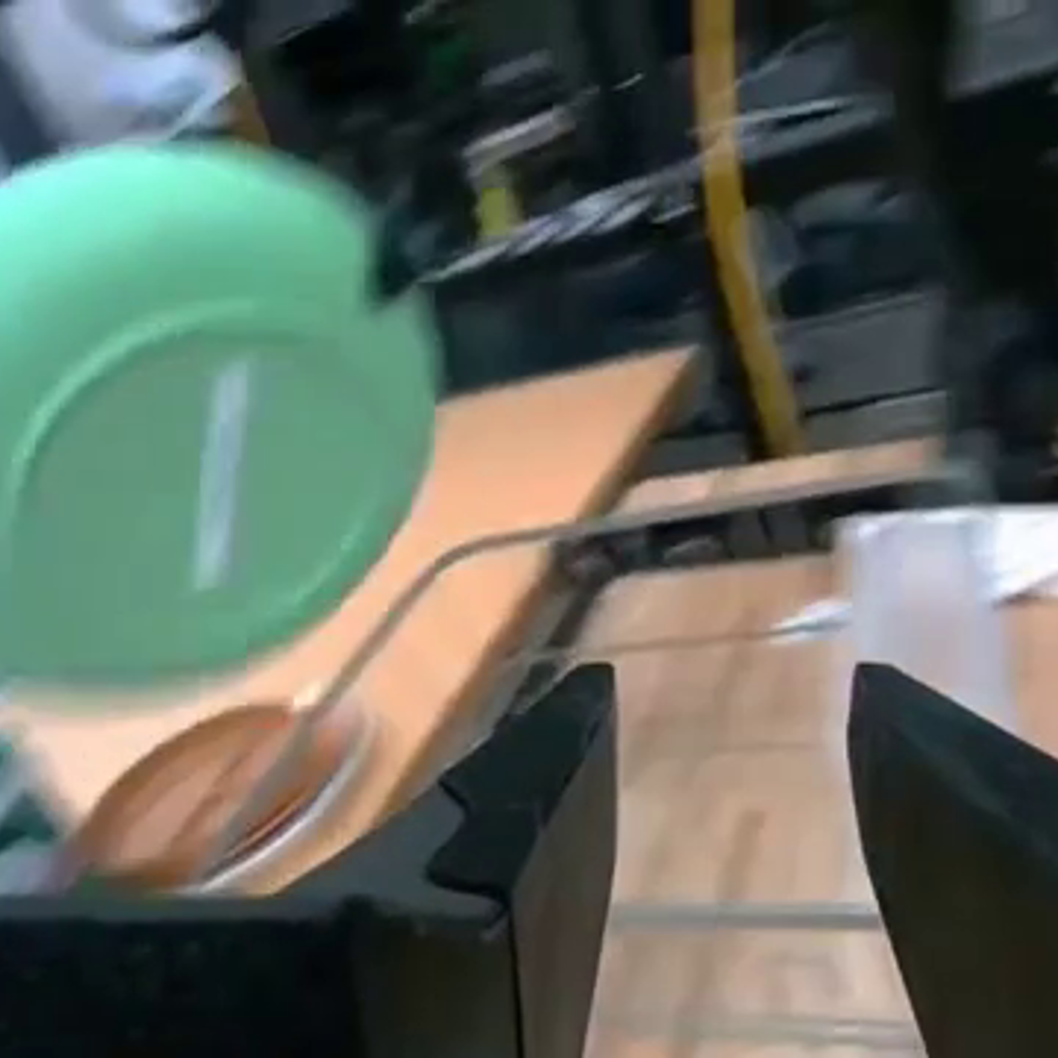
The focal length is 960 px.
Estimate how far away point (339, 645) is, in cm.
91.1
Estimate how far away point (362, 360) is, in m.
0.39
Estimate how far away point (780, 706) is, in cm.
65.7
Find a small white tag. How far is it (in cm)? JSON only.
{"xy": [227, 415], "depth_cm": 36.4}
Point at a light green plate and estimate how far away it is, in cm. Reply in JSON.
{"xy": [116, 439], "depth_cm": 34.7}
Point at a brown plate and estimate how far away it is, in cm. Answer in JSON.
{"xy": [163, 812], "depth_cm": 71.2}
